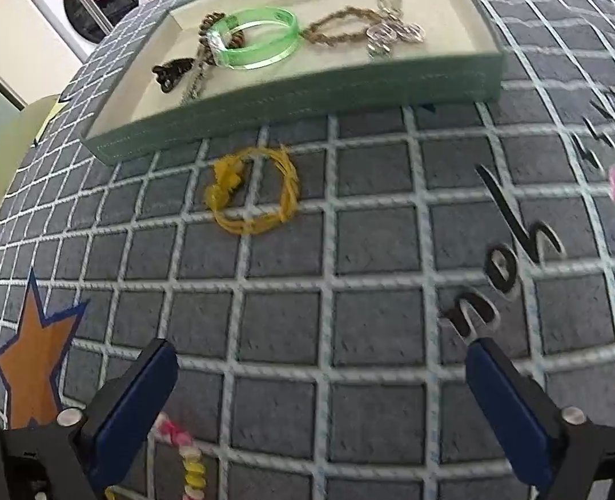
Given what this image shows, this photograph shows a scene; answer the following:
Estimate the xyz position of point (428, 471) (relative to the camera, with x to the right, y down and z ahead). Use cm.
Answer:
(4.4, 8.3, 10.7)

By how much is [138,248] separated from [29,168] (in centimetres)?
29.0

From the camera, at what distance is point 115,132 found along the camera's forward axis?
0.21m

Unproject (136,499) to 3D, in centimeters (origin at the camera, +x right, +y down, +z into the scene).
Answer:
(-8.9, 12.8, 13.1)

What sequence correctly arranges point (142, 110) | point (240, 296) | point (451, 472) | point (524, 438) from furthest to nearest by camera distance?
point (142, 110), point (240, 296), point (451, 472), point (524, 438)

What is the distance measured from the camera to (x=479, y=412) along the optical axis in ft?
0.36

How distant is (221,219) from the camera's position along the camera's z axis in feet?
0.59

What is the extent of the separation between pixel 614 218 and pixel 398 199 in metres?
0.11

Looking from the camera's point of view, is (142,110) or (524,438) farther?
(142,110)

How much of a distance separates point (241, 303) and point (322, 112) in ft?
0.38

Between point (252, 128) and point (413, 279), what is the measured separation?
0.14 metres

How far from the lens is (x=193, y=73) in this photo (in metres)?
0.24

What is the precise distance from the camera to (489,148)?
15.4cm

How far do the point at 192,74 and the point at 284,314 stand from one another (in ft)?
0.67

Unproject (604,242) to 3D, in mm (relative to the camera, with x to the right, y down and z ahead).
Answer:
(134, -3, 117)

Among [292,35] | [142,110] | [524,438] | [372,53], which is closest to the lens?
[524,438]

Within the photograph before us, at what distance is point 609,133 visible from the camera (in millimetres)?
134

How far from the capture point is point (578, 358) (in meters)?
0.10

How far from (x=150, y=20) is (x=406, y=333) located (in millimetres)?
540

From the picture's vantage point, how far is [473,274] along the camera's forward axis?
0.13 m

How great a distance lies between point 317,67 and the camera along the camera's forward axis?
0.21m

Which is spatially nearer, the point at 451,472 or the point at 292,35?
the point at 451,472

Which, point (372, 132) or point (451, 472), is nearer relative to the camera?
point (451, 472)
